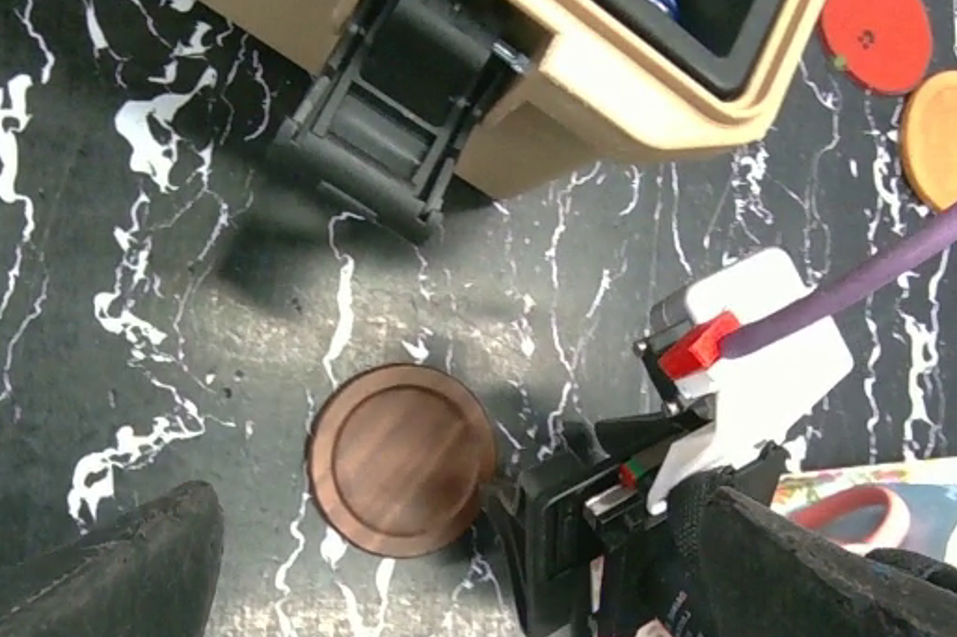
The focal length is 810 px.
If the arm reached for the image centre instead of the yellow-orange coaster at x=954, y=142, which way would it be off from the yellow-orange coaster at x=954, y=142, right or left?
a. left
b. right
Answer: a
One statement says the yellow-orange coaster at x=954, y=142 is right of the image centre; another says it is left. Which should be rejected, the second or the first?
a. the first
b. the second
Answer: b
